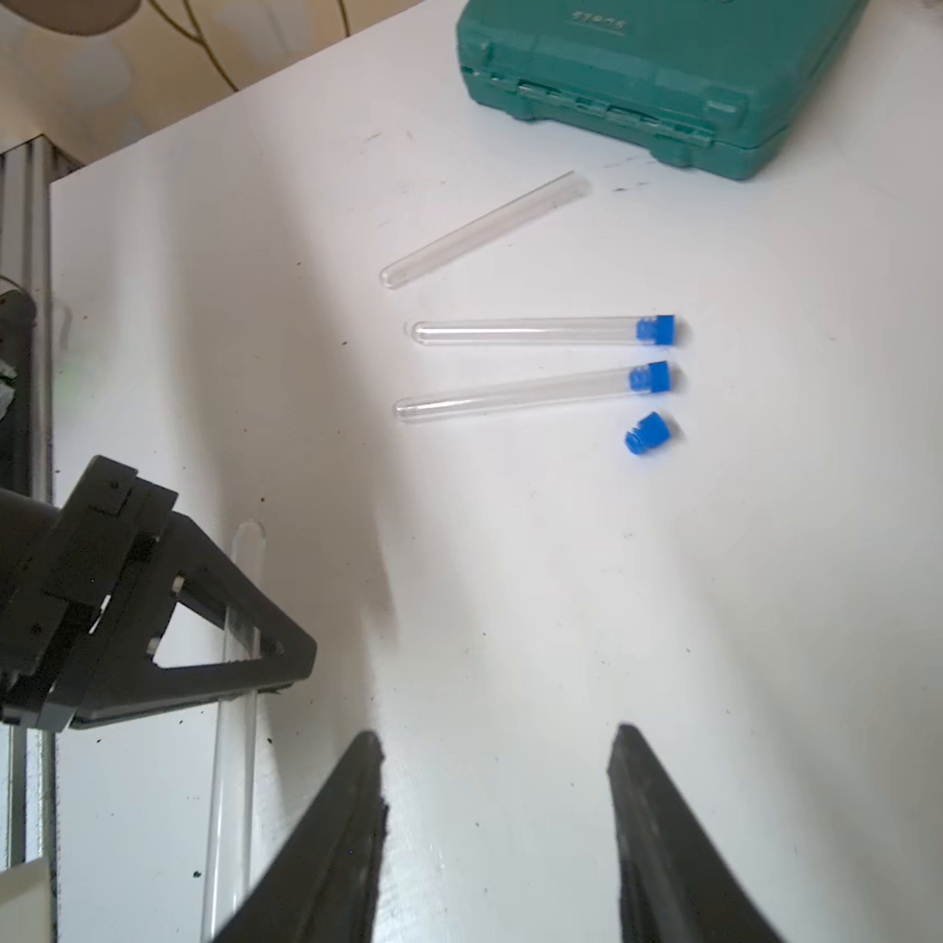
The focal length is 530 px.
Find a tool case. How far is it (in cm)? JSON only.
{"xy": [694, 80], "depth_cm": 32.3}
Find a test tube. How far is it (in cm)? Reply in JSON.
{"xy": [647, 378], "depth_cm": 29.6}
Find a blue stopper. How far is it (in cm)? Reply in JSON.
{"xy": [652, 434], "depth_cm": 28.3}
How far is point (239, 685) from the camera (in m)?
0.205
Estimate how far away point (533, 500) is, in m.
0.289
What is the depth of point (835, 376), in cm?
28.6
